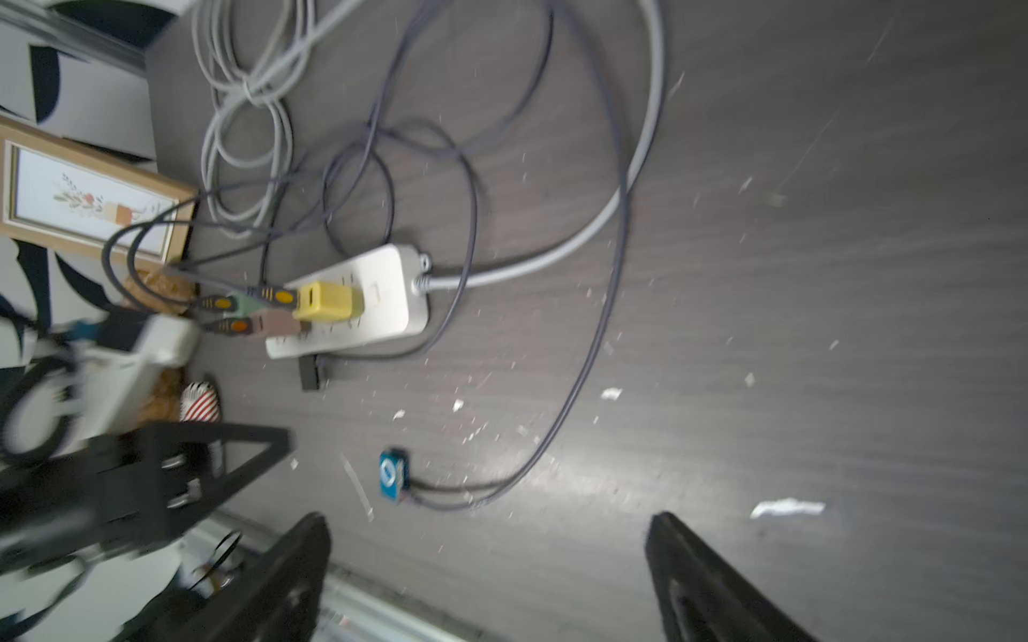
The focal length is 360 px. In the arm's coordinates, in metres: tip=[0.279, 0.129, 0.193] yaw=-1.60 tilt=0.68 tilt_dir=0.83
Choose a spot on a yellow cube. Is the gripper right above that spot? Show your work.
Yellow cube: pixel (330, 302)
Spot straight below the gripper: (634, 394)
Gap right in the picture ≈ -0.224 m
Gap up in the picture ≈ 0.058 m
Picture right, in the arm's axes = (cos(yaw), sin(yaw)) = (cos(-1.60), sin(-1.60)) = (-0.029, -1.000)
Picture up, in the arm's axes = (-sin(yaw), cos(yaw)) = (1.000, -0.029)
Move = gap right · picture right + gap up · picture up = -0.224 · (-0.029, -1.000) + 0.058 · (1.000, -0.029) = (0.064, 0.222) m
Target = tip + move = (0.279, 0.129) + (0.064, 0.222) = (0.343, 0.351) m
Length of the move = √(0.064² + 0.222²) = 0.231 m
Lined up (within 0.02 m)? 0.231 ≥ 0.02, so no
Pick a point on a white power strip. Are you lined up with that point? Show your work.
White power strip: pixel (383, 273)
Spot straight below the gripper: (634, 394)
Gap right in the picture ≈ -0.199 m
Gap up in the picture ≈ 0.083 m
Picture right, in the arm's axes = (cos(yaw), sin(yaw)) = (cos(-1.60), sin(-1.60)) = (-0.029, -1.000)
Picture up, in the arm's axes = (-sin(yaw), cos(yaw)) = (1.000, -0.029)
Move = gap right · picture right + gap up · picture up = -0.199 · (-0.029, -1.000) + 0.083 · (1.000, -0.029) = (0.089, 0.197) m
Target = tip + move = (0.279, 0.129) + (0.089, 0.197) = (0.368, 0.326) m
Length of the move = √(0.089² + 0.197²) = 0.216 m
Lined up (within 0.02 m)? 0.216 ≥ 0.02, so no
